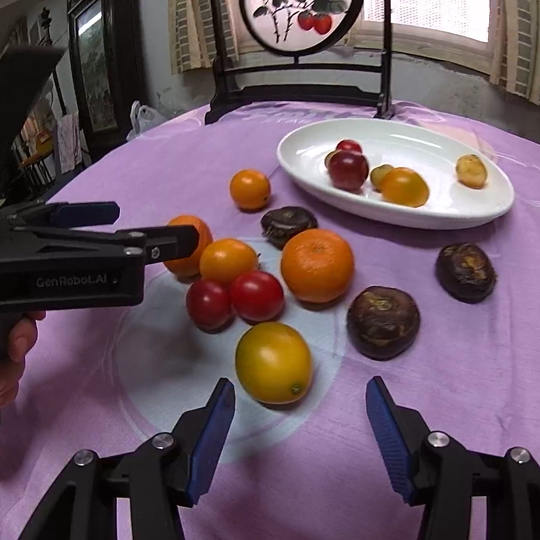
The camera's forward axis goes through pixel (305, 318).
### Camera-frame coordinates of the big mandarin (x right, y down, z forward), in inches?
(0.3, -1.0, 6.3)

